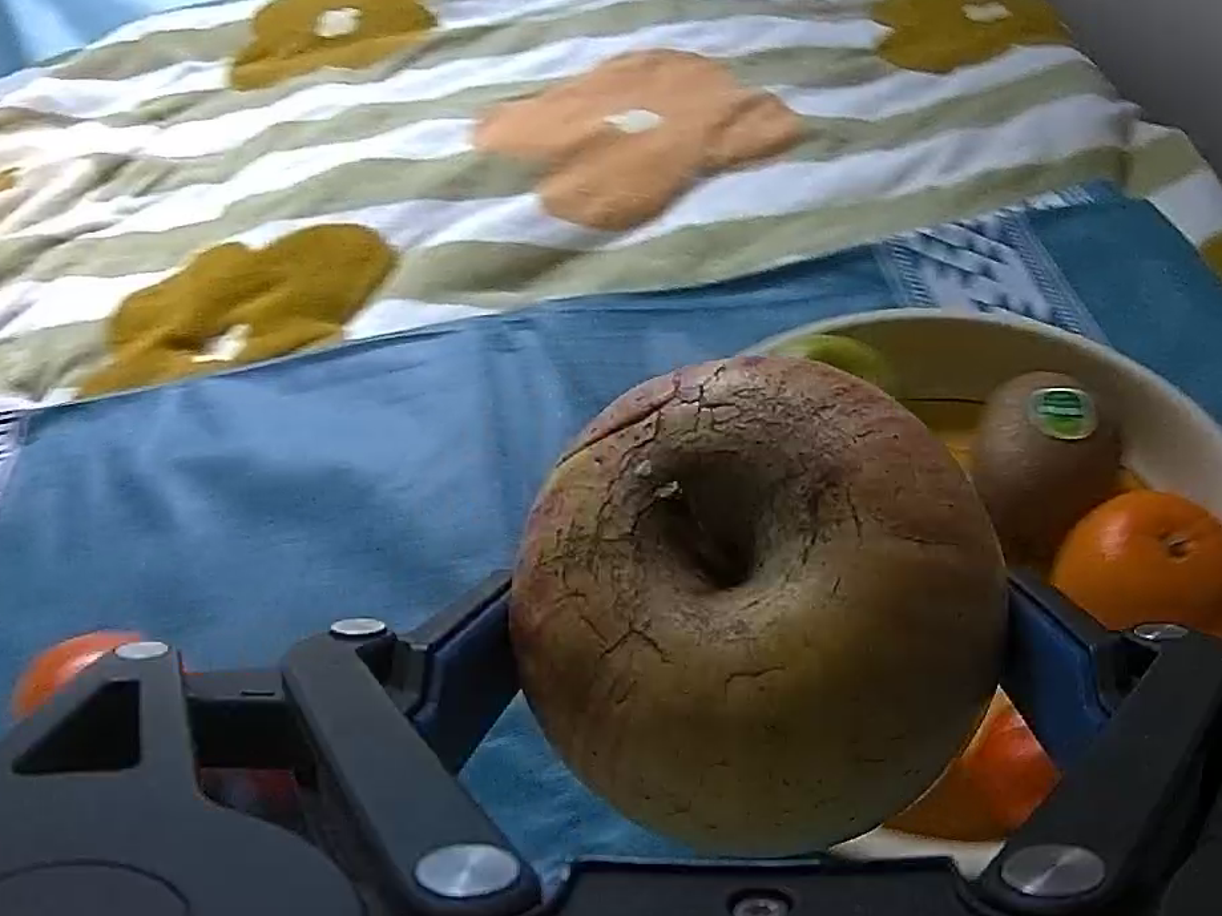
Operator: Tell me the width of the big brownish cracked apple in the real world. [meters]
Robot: Around 0.06 meters.
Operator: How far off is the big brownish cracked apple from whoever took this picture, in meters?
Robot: Around 0.12 meters.
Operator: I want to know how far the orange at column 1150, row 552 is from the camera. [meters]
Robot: Around 0.25 meters.
